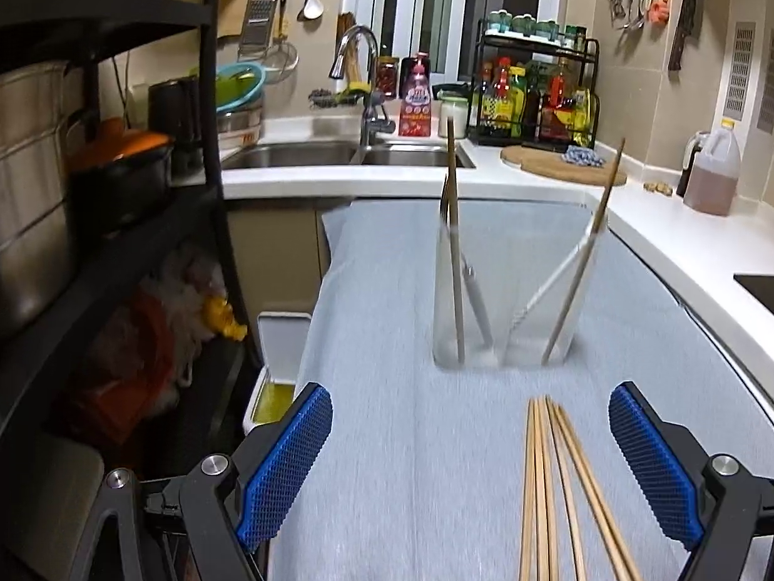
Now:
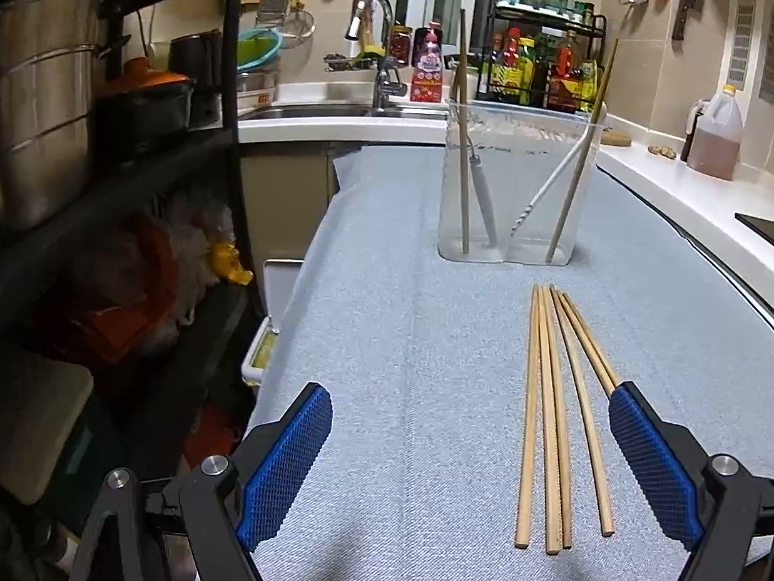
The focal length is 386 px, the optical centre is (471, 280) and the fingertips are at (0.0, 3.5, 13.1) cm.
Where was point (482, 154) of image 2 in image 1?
[476, 259]
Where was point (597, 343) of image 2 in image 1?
[590, 466]
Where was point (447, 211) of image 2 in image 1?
[442, 305]
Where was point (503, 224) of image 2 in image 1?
[499, 319]
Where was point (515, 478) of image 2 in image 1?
out of view
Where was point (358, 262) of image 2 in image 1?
[356, 379]
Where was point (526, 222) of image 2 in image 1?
[523, 322]
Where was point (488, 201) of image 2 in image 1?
[482, 306]
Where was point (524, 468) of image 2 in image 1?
out of view
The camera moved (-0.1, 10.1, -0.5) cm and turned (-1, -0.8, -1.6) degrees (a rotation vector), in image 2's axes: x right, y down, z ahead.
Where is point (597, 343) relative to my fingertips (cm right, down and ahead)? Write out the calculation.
In image 1: (590, 466)
Lens distortion: too large to triangulate
Depth by eye: about 29.5 cm
Right of the camera: about 10.0 cm
Down from the camera: about 5.0 cm
From the fingertips = (right, down, depth) - fingertips = (10.0, 5.0, 29.5) - (0.0, 3.5, 13.1) = (10.0, 1.5, 16.4) cm
Between the fingers? no
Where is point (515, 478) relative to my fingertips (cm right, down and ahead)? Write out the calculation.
In image 1: out of view, so can't triangulate
Depth by eye: about 18.7 cm
Right of the camera: about 2.3 cm
Down from the camera: about 10.6 cm
From the fingertips = (right, down, depth) - fingertips = (2.3, 10.6, 18.7) - (0.0, 3.5, 13.1) = (2.3, 7.1, 5.6) cm
Between the fingers? no
